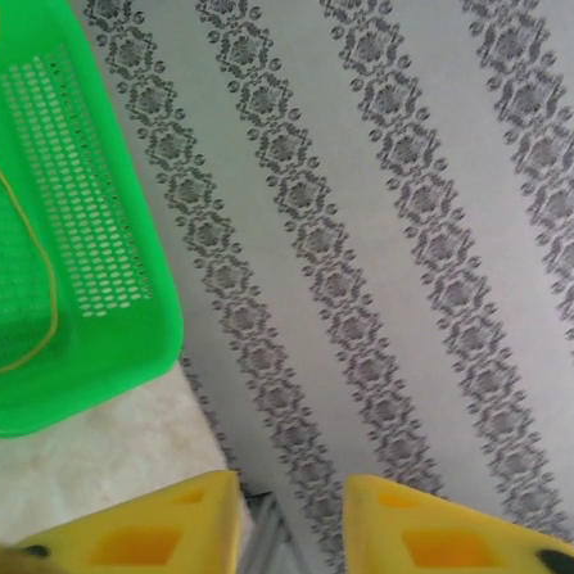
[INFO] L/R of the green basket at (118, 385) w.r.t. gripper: Left
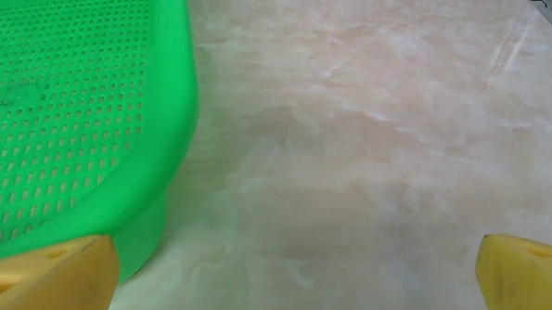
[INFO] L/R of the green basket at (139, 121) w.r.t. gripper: Left
